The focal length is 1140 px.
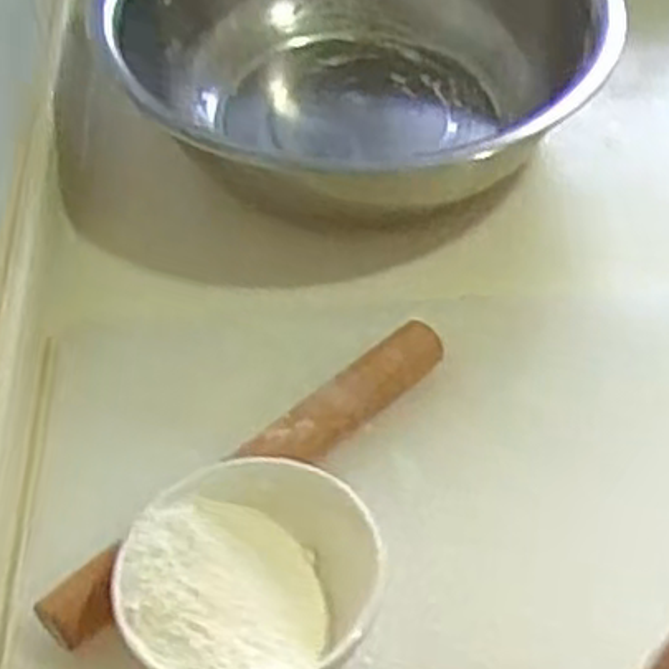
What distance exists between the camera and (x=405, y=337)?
24.18 inches

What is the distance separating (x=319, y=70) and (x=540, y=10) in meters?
0.166

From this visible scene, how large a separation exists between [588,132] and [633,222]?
0.310ft

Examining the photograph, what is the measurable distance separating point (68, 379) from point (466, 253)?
242 millimetres

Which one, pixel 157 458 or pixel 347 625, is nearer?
pixel 347 625

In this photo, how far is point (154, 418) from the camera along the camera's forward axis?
60.4 cm

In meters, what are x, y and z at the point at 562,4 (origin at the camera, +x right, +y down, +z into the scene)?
(0.156, -0.226, 0.770)

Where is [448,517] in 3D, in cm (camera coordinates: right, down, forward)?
(5.6, 9.1, 56.2)

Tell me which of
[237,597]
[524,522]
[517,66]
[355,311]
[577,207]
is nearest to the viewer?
[237,597]

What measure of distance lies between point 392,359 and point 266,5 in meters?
0.356

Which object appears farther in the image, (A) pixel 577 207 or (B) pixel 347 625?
(A) pixel 577 207

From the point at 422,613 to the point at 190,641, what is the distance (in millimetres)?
113

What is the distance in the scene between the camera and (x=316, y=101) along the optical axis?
2.672ft

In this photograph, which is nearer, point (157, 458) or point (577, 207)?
point (157, 458)

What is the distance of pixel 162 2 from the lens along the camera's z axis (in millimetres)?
792

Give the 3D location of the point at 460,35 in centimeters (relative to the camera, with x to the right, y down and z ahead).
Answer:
(9.2, -21.9, 83.3)

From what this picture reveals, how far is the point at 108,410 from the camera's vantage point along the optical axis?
605 millimetres

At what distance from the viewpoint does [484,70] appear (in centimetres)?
82.6

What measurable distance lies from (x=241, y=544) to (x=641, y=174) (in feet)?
1.311

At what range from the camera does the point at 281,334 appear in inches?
25.29

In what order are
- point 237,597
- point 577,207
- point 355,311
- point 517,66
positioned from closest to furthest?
point 237,597 → point 355,311 → point 577,207 → point 517,66

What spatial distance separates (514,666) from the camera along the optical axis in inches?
20.20

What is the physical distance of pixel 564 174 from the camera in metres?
0.739
